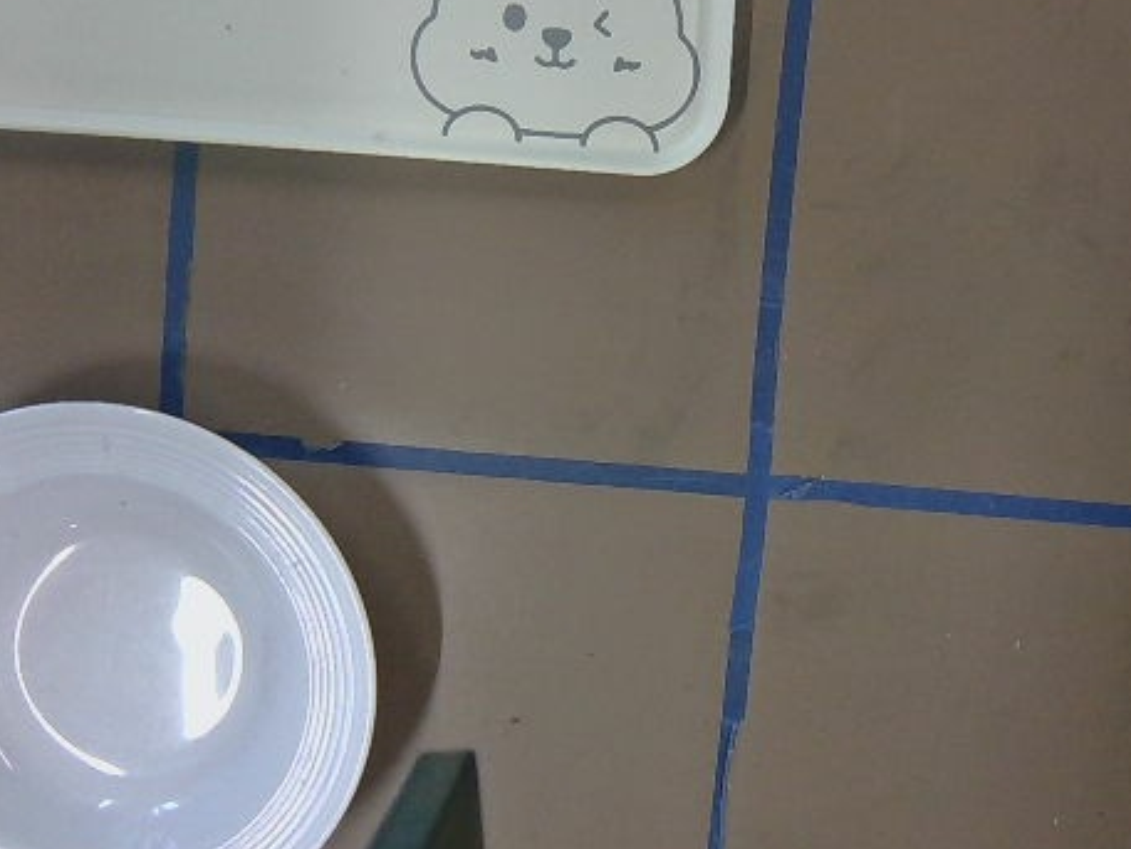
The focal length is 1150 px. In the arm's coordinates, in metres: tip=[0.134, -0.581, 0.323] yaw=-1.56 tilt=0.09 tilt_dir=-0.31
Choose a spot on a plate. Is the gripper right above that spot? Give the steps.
Plate: at (157, 659)
Spot straight below the gripper: (747, 475)
Offset right in the picture: about -0.249 m
Offset up in the picture: about -0.070 m
Picture right, in the arm's axes = (cos(yaw), sin(yaw)) = (cos(-1.56), sin(-1.56)) = (0.011, -1.000)
Picture up, in the arm's axes = (-sin(yaw), cos(yaw)) = (1.000, 0.011)
Move = offset right * picture right + offset up * picture up = -0.249 * (0.011, -1.000) + (-0.070) * (1.000, 0.011) = (-0.073, 0.248) m
Goal = tip + move = (0.134, -0.581) + (-0.073, 0.248) = (0.061, -0.333) m
Length of the move = sqrt((-0.073)^2 + 0.248^2) = 0.259 m
Lined up (within 0.02 m)? 0.259 >= 0.02, so no
